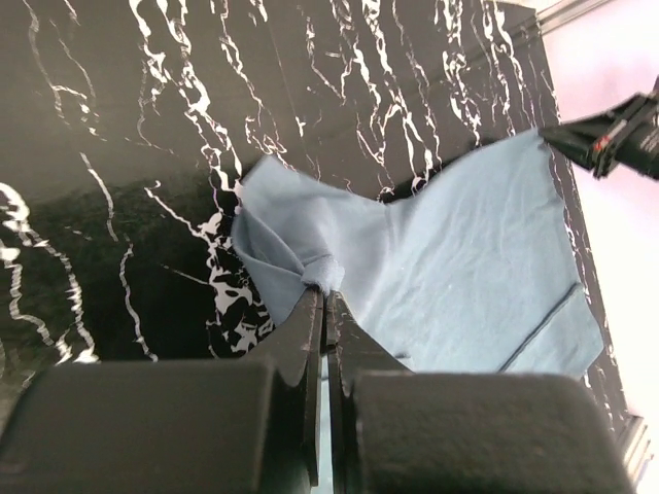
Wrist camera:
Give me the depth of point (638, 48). 0.585 m.
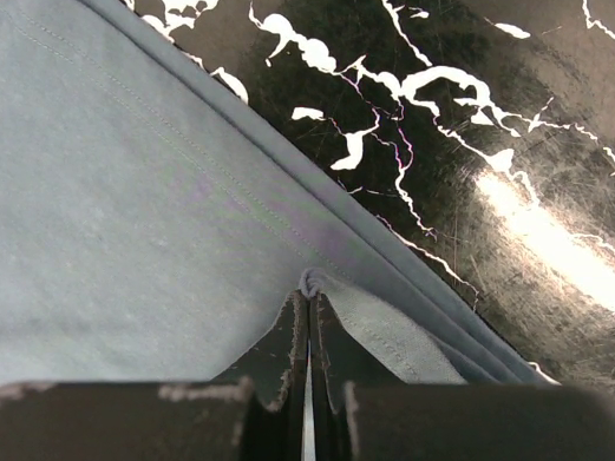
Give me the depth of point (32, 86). 0.189 m.
